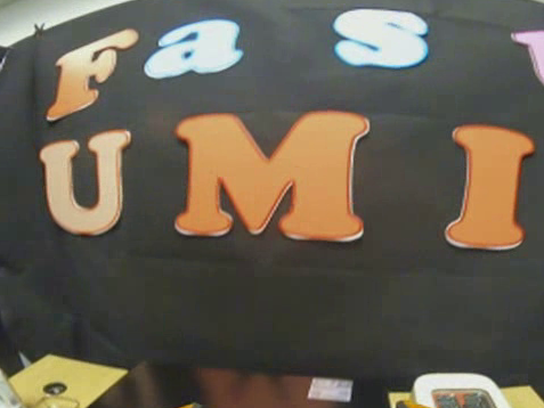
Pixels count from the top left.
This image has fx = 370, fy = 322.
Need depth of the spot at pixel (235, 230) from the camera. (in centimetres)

72.9

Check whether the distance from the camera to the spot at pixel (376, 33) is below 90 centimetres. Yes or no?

yes

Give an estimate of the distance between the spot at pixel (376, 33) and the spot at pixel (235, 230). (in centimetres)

54.9

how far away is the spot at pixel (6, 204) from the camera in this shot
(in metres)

0.907

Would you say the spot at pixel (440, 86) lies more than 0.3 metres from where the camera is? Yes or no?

yes

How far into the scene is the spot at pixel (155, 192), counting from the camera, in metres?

0.771

